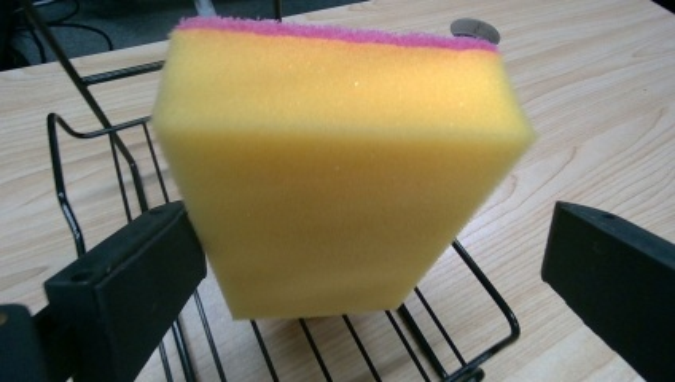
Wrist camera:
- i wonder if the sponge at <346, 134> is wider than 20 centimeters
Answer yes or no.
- No
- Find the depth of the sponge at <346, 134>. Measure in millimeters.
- Roughly 61 millimeters
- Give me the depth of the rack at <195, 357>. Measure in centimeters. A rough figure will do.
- Roughly 16 centimeters
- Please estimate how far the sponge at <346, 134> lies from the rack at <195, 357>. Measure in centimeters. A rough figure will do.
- Roughly 15 centimeters
